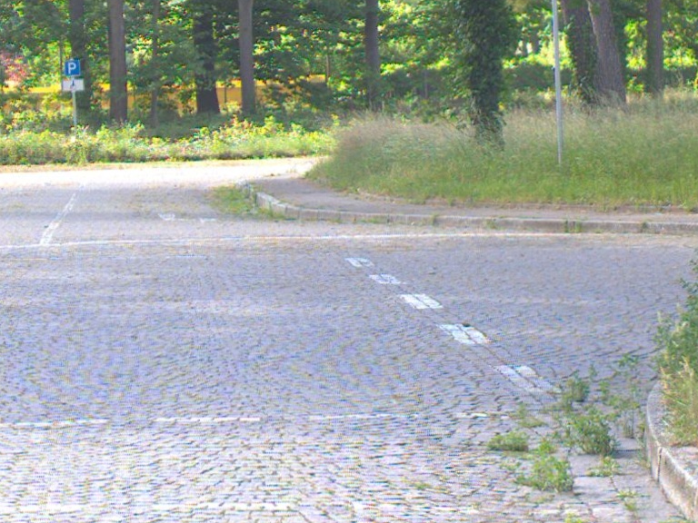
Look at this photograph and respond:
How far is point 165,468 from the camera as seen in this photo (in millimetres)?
12670

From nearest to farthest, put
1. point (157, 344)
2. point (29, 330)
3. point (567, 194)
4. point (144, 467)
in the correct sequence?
1. point (144, 467)
2. point (157, 344)
3. point (29, 330)
4. point (567, 194)

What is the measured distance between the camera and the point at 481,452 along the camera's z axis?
43.5 ft

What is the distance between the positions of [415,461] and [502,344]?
5.64m

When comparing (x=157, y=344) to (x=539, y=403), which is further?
(x=157, y=344)

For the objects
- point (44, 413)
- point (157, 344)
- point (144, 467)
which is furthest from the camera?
point (157, 344)

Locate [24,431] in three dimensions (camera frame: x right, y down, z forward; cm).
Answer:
(-147, 77, 1407)

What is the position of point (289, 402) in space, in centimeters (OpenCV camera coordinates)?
(-29, 68, 1515)

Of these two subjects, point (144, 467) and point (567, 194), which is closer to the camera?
point (144, 467)

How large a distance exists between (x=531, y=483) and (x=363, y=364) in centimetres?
495

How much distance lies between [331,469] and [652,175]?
84.2 ft

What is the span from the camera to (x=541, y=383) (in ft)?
53.0

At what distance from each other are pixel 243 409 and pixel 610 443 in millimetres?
2488

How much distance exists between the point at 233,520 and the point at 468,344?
24.5 ft

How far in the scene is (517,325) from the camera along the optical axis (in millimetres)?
19875

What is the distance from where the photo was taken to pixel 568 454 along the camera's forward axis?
13.1 m

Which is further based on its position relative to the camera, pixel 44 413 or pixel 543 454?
pixel 44 413

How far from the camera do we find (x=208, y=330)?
19815mm

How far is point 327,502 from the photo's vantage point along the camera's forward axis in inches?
458

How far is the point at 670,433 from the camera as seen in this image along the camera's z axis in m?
13.4

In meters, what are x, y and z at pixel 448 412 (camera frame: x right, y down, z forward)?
(0.47, 0.70, 14.72)

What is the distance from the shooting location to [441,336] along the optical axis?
1912 centimetres

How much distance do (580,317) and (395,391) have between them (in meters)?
4.99
